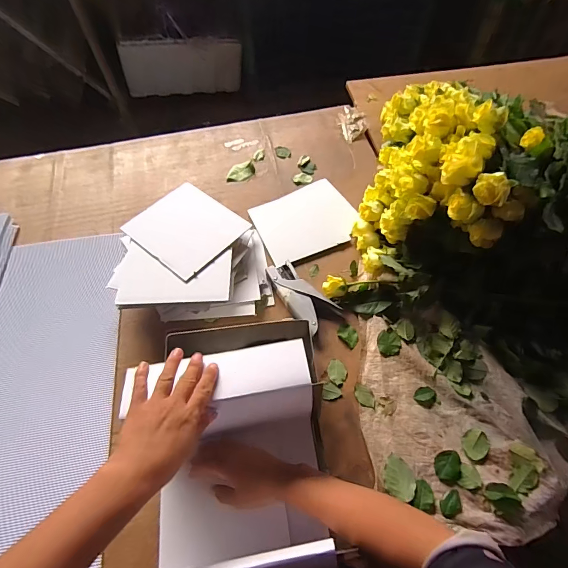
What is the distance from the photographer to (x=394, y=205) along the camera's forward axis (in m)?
0.618

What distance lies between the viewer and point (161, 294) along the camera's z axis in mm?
628

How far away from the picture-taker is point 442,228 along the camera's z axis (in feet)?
2.002

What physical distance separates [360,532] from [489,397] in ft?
1.013

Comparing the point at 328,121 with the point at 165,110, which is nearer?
the point at 328,121

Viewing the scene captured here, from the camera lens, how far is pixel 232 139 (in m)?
0.929

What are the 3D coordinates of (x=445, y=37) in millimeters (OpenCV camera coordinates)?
(958, -1456, 2263)

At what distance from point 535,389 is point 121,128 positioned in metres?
2.298

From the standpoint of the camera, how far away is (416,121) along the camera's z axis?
0.641 m

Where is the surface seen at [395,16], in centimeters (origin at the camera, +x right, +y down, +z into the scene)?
(61.9, -147.4, 212.9)

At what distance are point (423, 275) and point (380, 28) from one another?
6.950 ft

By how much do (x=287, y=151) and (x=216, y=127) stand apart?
0.642ft

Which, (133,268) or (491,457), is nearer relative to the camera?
(491,457)

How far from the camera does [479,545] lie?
0.304 meters

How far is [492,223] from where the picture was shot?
0.540 metres

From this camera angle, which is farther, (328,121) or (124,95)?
(124,95)

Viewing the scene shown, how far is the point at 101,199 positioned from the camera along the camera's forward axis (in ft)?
2.775

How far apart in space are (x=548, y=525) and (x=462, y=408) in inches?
7.73

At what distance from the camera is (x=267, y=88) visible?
2267 mm

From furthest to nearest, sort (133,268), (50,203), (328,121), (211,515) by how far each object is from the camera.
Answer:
(328,121), (50,203), (133,268), (211,515)

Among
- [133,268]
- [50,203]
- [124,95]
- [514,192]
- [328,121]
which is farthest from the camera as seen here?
[124,95]

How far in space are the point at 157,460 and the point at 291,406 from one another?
220mm

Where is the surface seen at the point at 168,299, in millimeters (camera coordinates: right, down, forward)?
(-184, 26, 623)
